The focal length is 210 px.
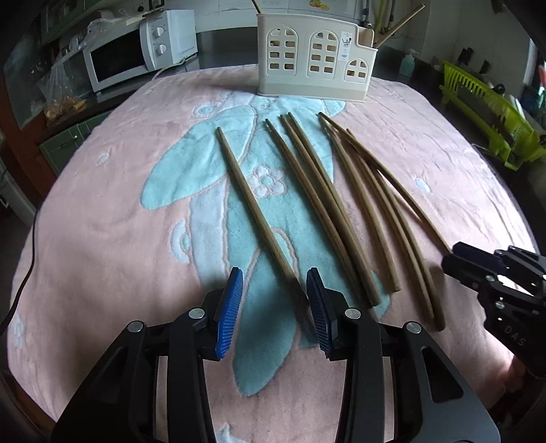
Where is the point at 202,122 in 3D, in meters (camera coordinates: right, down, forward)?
(-0.095, -0.128, 0.243)

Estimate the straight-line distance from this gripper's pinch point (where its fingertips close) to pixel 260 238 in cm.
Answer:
3.1

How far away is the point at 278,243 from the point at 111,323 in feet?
0.461

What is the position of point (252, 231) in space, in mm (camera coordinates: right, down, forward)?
(-17, 8, 154)

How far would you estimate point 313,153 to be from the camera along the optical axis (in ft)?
0.659

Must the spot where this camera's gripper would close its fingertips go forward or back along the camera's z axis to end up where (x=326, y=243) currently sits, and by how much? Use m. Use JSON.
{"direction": "forward", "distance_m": 0.019}

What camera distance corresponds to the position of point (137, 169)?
0.192 metres

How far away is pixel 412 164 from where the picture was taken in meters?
0.212

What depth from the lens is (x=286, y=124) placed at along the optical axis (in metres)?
0.235

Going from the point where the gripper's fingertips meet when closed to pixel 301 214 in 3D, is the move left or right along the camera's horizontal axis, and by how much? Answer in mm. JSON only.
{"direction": "right", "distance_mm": 21}

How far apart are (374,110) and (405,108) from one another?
11.6 cm

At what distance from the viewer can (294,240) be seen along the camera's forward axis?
15.1 cm

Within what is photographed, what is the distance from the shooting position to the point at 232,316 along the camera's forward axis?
0.091m

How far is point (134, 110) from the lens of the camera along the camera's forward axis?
0.295 metres

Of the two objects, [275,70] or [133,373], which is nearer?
[133,373]

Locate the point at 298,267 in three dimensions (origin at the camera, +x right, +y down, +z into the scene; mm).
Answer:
(16, 32, 138)

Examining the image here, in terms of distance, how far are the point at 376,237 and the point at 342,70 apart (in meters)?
0.278

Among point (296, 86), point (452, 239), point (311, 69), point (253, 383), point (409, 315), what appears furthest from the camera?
point (296, 86)

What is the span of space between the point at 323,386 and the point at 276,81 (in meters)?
0.369

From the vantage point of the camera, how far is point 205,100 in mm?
293

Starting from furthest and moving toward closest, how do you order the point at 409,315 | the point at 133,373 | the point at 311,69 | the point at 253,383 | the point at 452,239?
the point at 311,69 → the point at 452,239 → the point at 409,315 → the point at 253,383 → the point at 133,373

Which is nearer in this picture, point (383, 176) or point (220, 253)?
point (220, 253)

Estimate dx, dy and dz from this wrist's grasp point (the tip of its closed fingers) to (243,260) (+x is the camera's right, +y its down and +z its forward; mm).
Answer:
(-21, -8, 10)

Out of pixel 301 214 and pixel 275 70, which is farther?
pixel 275 70

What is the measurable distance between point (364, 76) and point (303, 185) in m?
0.265

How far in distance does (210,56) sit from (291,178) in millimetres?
869

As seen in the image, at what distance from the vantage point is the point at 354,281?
0.131 m
